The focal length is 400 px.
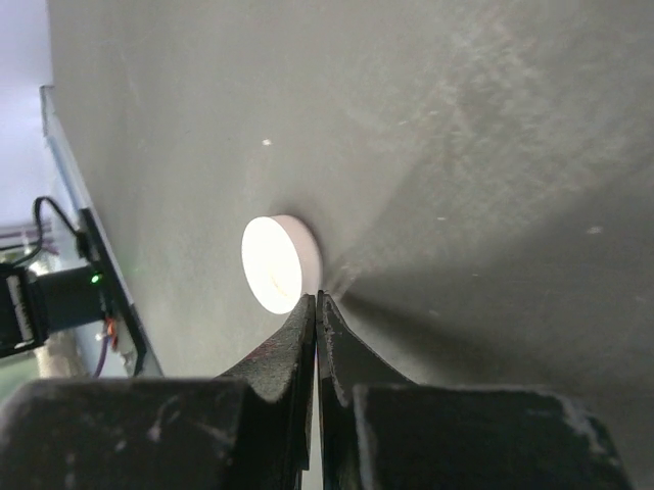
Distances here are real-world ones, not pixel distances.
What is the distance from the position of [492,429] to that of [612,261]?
69 mm

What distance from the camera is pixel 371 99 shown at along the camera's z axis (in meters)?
0.120

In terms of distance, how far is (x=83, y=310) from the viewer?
410mm

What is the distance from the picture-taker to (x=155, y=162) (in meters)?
0.270

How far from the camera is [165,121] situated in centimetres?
24.3

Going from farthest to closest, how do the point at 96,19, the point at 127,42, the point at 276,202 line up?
the point at 96,19 → the point at 127,42 → the point at 276,202

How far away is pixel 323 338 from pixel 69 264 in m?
0.667

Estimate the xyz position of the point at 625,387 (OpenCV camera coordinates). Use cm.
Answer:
(6.3, 3.0, 8.4)

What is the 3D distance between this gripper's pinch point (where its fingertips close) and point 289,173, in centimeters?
5.2

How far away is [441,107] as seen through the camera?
0.103 metres

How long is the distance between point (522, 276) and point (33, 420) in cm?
9.6

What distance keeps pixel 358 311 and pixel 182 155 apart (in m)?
0.152

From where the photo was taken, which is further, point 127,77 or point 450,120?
point 127,77

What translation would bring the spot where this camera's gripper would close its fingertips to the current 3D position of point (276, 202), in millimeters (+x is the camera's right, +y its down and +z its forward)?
(-18, -40, 20)

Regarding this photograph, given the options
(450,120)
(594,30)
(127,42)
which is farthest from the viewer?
(127,42)

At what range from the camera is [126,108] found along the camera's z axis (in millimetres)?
295

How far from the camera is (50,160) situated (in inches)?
23.44

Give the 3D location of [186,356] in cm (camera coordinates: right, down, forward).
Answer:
(-10.8, 8.3, 30.6)

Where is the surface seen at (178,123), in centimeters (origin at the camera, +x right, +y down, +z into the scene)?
(-8.5, -7.2, 22.9)

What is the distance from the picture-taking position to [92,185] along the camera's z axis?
17.07 inches

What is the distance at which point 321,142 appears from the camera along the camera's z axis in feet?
0.461

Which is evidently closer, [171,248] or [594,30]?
[594,30]

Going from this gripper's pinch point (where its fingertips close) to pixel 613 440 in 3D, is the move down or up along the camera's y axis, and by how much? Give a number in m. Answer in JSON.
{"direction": "down", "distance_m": 0.023}

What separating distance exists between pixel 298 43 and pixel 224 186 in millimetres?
86

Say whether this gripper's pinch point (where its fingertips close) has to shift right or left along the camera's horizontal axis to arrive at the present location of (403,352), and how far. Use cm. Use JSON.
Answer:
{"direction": "right", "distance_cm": 2.9}

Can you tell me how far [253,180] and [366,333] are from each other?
8.5 cm

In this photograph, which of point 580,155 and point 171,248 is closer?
point 580,155
